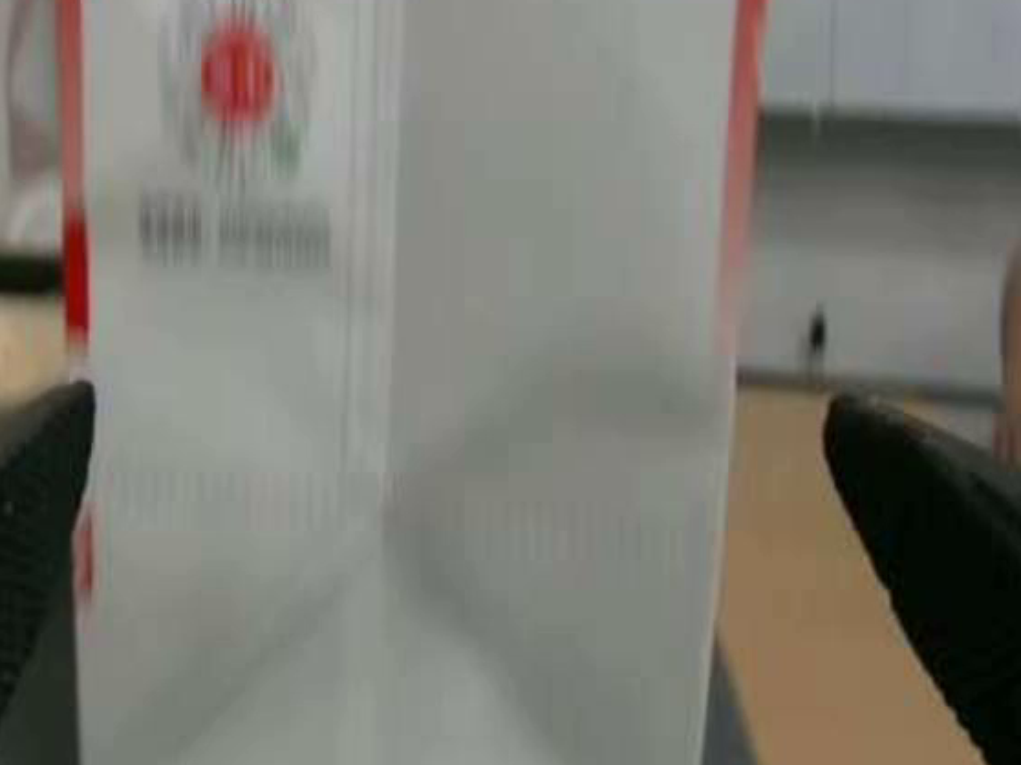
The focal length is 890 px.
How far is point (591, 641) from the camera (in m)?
0.251
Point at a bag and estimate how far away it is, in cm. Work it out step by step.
Pixel: (412, 350)
Opposite edges: (90, 326), (730, 326)
Size in the image = 730 - 90 = 640 px
Physical size ~ 17.8 cm
Depth = focal length * physical size / size in the image = 890 * 17.8 / 640 = 24.8 cm
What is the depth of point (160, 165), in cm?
25.1
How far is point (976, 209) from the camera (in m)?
2.632
